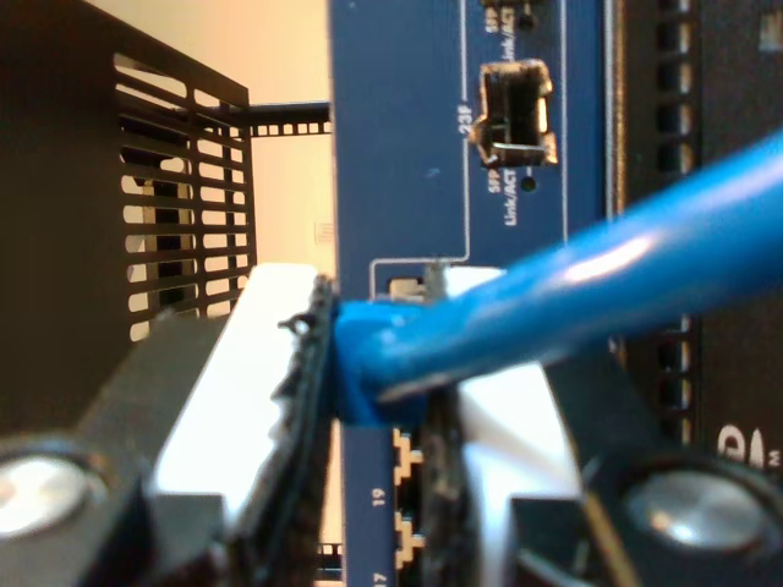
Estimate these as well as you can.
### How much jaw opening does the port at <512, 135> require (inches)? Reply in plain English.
The port at <512, 135> is roughly 0.4 inches across.

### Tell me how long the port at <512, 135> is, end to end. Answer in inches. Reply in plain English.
The object referred to as the port at <512, 135> is roughly 0.6 inches long.

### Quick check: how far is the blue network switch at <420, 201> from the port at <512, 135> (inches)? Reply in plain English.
The Euclidean distance from the blue network switch at <420, 201> to the port at <512, 135> measures 0.7 inches.

